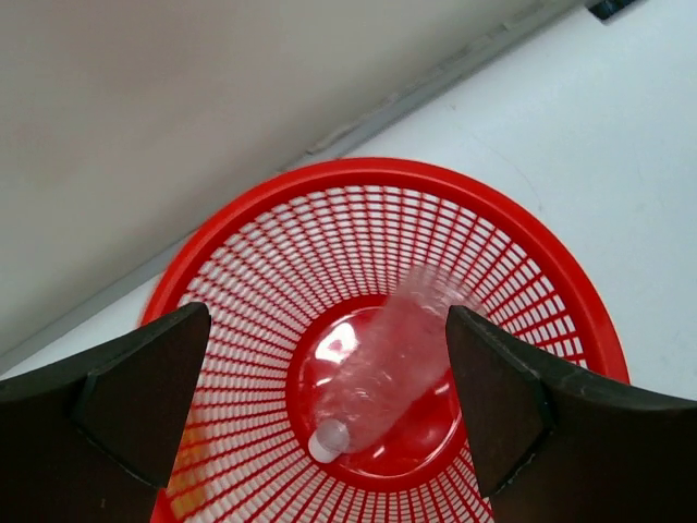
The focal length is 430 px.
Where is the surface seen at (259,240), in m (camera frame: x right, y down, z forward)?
(-0.056, -0.018, 0.300)

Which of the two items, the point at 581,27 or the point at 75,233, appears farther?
the point at 581,27

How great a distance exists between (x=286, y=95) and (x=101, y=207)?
0.202 metres

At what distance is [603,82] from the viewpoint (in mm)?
483

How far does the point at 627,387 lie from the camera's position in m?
0.076

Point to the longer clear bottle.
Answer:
(392, 360)

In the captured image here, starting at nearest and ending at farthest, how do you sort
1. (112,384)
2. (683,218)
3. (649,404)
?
(649,404) → (112,384) → (683,218)

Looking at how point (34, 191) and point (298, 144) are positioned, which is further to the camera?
point (298, 144)

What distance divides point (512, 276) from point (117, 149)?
0.319m

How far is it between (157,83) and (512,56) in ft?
1.341

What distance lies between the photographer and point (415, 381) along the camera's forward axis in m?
0.380

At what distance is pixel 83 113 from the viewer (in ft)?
1.001

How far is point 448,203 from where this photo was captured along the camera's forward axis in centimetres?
27.8

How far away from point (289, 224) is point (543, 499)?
24.5 centimetres

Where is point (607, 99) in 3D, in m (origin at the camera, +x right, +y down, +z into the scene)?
(0.300, -0.187, 0.476)

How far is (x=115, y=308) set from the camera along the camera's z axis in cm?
48.9

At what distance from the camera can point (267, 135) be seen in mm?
440

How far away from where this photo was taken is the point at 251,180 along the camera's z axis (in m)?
0.488
